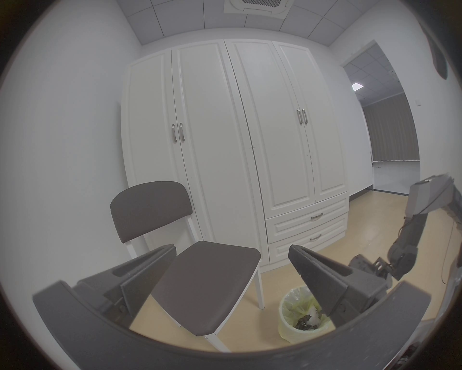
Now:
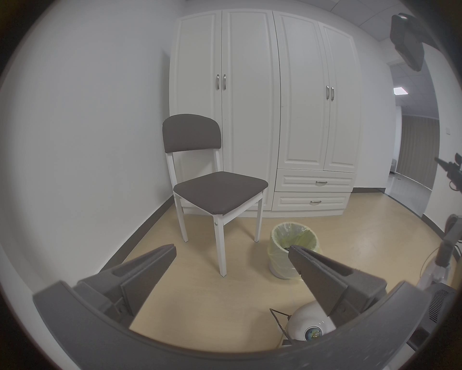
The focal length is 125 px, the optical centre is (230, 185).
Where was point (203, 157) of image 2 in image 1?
[174, 228]
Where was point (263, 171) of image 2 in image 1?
[250, 227]
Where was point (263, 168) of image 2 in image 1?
[248, 223]
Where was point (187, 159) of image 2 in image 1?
[157, 230]
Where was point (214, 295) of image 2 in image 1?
out of view
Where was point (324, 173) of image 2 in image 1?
[317, 205]
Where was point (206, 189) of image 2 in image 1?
[181, 287]
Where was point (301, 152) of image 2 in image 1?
[287, 192]
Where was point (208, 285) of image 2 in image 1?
out of view
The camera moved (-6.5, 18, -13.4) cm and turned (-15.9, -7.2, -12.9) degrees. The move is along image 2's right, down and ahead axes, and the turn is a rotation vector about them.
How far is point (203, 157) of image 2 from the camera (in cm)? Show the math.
In image 1: (174, 228)
Lens distortion: too large to triangulate
Depth ≈ 90.1 cm
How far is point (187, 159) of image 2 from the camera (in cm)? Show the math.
In image 1: (157, 230)
Lens distortion: too large to triangulate
Depth ≈ 91.4 cm
